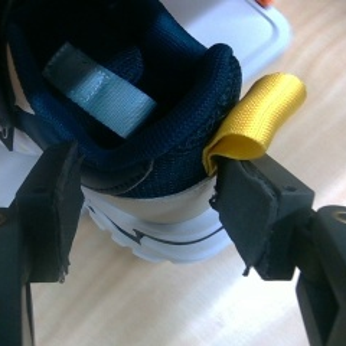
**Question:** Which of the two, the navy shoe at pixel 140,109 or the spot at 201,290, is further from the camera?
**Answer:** I'd go with the spot at 201,290.

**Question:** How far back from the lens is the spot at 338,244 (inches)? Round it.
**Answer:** Looks like 3 in.

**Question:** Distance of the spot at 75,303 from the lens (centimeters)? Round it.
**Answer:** 17 cm, roughly.

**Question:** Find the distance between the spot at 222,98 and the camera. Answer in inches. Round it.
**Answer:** Approximately 4 in.

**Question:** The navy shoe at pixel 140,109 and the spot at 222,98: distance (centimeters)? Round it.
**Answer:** 3 cm

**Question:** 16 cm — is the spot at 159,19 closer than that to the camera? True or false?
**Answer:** true

